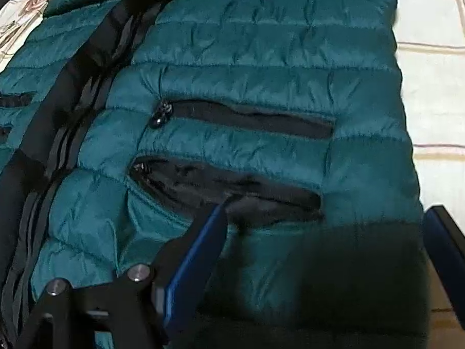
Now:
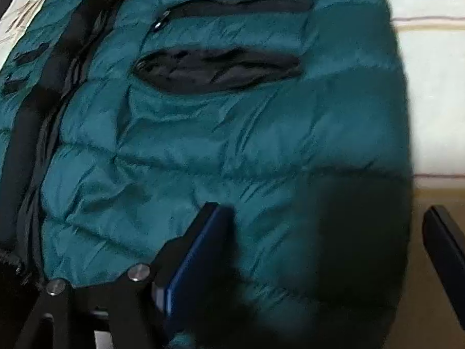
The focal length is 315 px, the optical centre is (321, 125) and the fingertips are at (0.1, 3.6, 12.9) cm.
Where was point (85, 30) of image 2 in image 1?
[73, 96]
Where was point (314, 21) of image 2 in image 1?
[334, 148]
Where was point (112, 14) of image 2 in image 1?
[104, 86]
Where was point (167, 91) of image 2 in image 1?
[173, 211]
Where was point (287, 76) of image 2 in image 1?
[309, 218]
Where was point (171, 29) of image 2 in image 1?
[174, 130]
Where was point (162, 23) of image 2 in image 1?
[163, 120]
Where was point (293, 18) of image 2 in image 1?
[313, 144]
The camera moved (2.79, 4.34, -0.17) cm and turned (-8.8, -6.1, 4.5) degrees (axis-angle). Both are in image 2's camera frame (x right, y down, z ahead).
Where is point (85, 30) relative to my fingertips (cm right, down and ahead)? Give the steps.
Same point in image 1: (73, 96)
Lens distortion: too large to triangulate
Estimated depth ≈ 20.9 cm
Right of the camera ≈ -20.6 cm
Down from the camera ≈ -8.3 cm
From the fingertips = (right, down, depth) - fingertips = (-20.6, -8.3, 20.9) - (0.1, 3.6, 12.9) = (-20.7, -11.9, 8.0) cm
If I closed now, would that point be between the fingertips? no
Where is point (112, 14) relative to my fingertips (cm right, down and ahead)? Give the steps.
Same point in image 1: (104, 86)
Lens distortion: too large to triangulate
Estimated depth ≈ 20.4 cm
Right of the camera ≈ -17.1 cm
Down from the camera ≈ -9.1 cm
From the fingertips = (right, down, depth) - fingertips = (-17.1, -9.1, 20.4) - (0.1, 3.6, 12.9) = (-17.2, -12.7, 7.5) cm
If I closed now, would that point be between the fingertips? no
